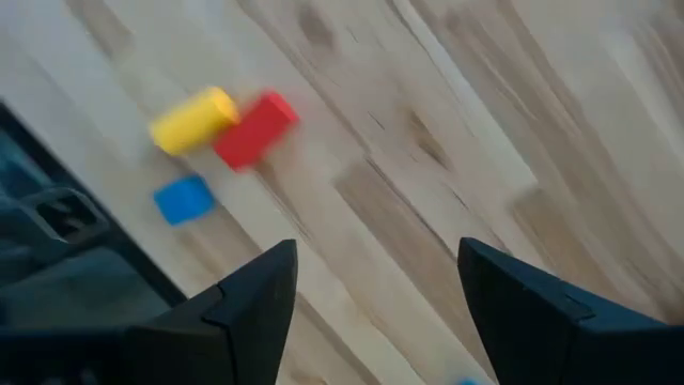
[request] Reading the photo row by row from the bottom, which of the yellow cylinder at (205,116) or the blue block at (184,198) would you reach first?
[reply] the blue block
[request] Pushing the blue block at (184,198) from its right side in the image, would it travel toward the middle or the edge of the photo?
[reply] the edge
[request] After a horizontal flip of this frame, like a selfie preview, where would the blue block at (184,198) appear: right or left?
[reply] right
